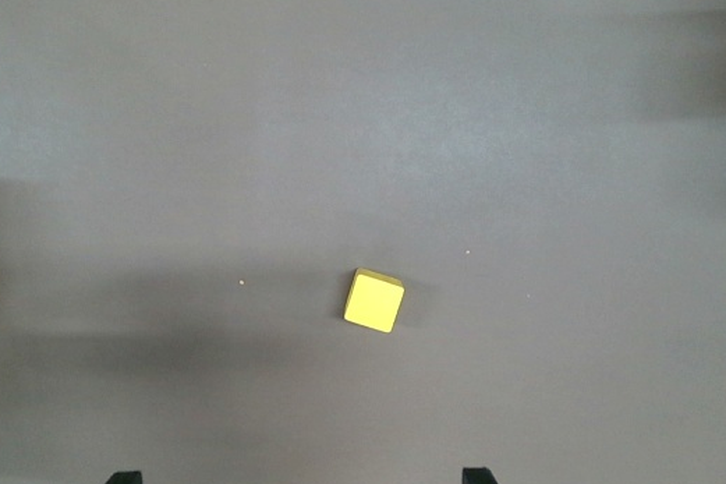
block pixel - column 376, row 299
